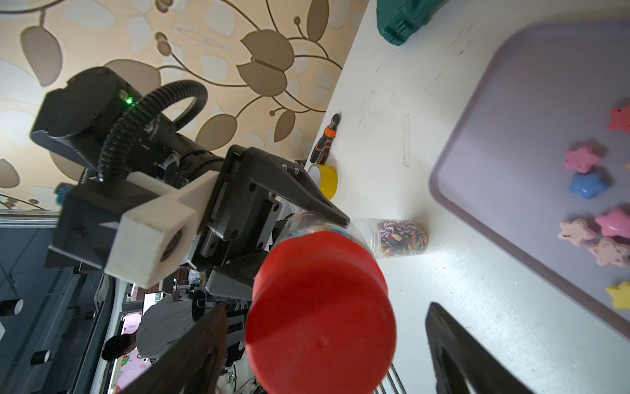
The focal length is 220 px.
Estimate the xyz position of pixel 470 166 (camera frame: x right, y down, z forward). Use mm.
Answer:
(200, -33, 295)

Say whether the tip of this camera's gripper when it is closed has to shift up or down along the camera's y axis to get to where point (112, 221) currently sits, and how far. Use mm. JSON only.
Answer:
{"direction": "up", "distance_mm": 39}

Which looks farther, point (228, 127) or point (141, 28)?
point (228, 127)

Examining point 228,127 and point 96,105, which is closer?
point 96,105

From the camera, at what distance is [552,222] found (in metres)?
0.225

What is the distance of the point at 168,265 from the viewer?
0.343ft

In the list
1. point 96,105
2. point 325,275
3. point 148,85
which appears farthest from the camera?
point 148,85

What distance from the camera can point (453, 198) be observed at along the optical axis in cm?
31.2

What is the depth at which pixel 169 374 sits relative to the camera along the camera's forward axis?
6.2 centimetres

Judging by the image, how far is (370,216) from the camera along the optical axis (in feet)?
1.483

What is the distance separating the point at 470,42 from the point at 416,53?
91 mm

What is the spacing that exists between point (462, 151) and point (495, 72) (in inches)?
3.74

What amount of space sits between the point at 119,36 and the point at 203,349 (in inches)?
26.42

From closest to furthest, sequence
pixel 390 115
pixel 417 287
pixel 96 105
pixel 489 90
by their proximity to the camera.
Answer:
pixel 96 105, pixel 489 90, pixel 417 287, pixel 390 115

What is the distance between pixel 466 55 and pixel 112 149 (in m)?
0.404

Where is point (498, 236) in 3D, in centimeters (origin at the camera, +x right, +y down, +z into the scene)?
(21.2, 4.9, 26.2)

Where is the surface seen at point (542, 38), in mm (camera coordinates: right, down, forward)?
(244, -158, 241)

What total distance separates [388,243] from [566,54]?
0.866ft

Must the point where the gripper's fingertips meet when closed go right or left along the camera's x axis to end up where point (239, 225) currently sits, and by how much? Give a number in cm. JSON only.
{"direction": "left", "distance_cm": 6.5}

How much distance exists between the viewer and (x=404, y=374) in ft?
1.185

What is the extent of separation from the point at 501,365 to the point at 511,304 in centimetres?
26.0

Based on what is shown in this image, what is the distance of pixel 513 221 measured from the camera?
0.252 metres

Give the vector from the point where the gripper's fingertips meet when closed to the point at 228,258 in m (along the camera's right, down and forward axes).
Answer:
(-0.076, 0.000, 0.085)

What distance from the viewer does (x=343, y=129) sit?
55.4 cm

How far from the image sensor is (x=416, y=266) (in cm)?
35.7

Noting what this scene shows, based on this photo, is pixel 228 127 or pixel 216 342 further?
pixel 228 127

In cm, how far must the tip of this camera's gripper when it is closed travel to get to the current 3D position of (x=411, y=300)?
32.5
